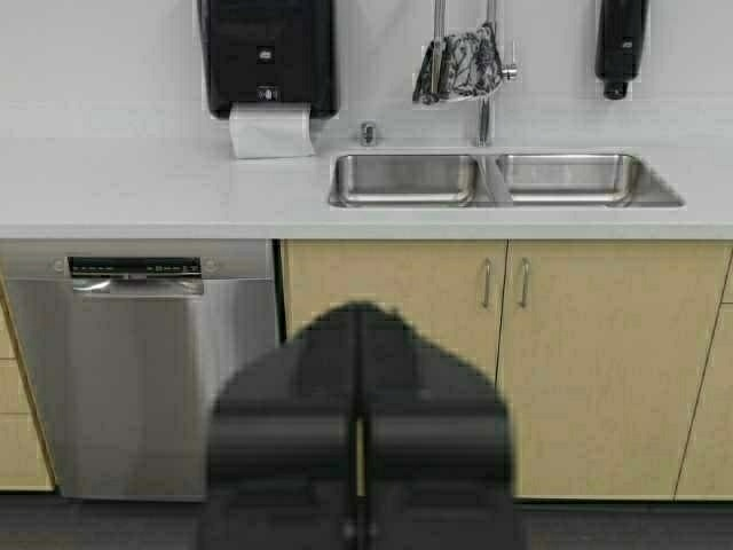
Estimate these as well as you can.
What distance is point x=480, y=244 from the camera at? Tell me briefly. Estimated at 1.45 metres.
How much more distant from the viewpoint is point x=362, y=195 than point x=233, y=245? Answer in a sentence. It's 0.38 metres farther away.
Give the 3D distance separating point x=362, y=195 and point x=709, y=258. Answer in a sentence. It's about 0.79 metres.
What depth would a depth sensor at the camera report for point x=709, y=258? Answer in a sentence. That's 1.43 metres.
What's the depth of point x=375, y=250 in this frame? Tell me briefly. 1.47 metres from the camera.
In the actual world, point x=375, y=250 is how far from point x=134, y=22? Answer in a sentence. I'd say 0.86 metres.
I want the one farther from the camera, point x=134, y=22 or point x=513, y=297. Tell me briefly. Probably point x=134, y=22.
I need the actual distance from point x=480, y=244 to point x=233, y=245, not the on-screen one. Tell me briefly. Roughly 0.47 metres in a straight line.
